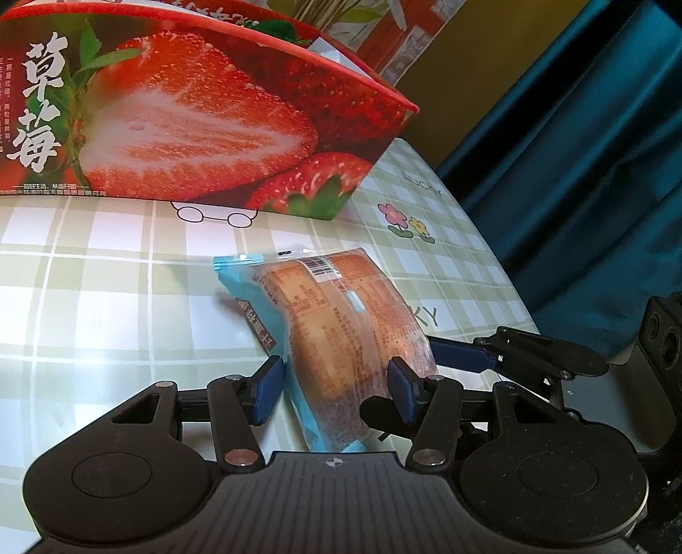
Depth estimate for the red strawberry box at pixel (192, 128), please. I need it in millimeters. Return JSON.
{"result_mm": 158}
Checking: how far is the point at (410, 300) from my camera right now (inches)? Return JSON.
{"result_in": 10.9}
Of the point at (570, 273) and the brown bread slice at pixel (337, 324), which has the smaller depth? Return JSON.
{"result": "brown bread slice at pixel (337, 324)"}
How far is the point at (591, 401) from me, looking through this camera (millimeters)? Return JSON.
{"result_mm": 126}
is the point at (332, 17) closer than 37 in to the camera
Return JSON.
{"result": true}
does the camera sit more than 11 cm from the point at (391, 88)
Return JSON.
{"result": true}
